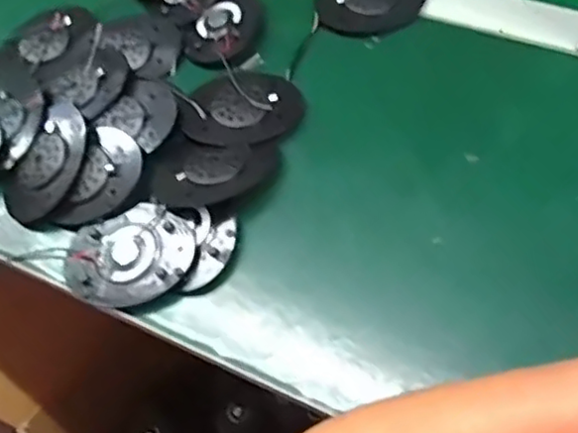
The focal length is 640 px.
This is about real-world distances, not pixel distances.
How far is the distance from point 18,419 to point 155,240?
535 millimetres

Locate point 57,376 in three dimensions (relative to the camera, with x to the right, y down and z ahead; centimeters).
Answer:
(-34.8, 24.1, 101.1)

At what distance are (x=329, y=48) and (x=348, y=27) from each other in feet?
0.078

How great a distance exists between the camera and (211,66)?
1.565 feet

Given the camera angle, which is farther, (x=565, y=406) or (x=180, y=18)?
(x=180, y=18)

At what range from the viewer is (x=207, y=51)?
1.610 ft

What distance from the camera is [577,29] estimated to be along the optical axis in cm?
45.4

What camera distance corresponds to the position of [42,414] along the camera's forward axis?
0.859 meters

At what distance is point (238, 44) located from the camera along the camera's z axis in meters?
0.491

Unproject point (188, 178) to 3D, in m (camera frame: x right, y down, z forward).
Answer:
(-0.065, -0.025, 0.424)

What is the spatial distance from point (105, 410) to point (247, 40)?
0.733 meters

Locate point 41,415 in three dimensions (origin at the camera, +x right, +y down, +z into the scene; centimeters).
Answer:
(-31.5, 25.5, 85.7)

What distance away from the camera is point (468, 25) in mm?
474

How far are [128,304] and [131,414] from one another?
693 millimetres

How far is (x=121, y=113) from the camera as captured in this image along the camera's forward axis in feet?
1.519

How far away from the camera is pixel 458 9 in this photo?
1.582 feet

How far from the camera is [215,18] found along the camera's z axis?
50.6 cm

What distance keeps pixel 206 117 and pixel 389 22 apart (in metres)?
0.160

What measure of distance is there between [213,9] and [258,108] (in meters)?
0.114
